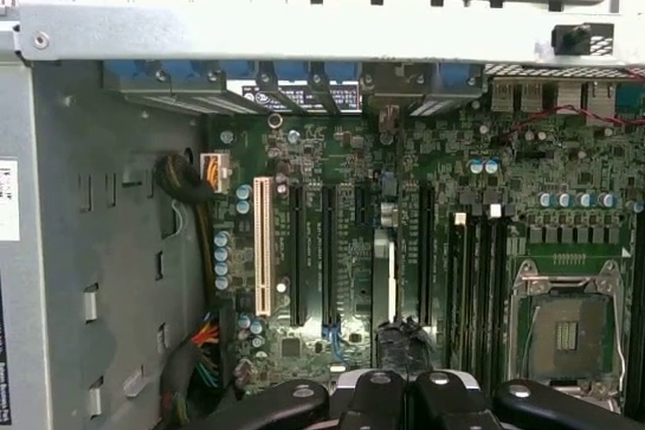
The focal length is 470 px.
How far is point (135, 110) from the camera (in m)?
0.210
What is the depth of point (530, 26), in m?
0.144
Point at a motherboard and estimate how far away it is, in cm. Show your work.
Position in the image: (471, 228)
Edges: (214, 232), (638, 240)
Size in the image = sqrt((638 - 214)**2 + (240 - 232)**2) = 424 px
Real size ~ 27.5 cm
Distance = focal length * real size / size in the image = 470 * 27.5 / 424 = 30.5 cm
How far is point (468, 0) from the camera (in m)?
0.310
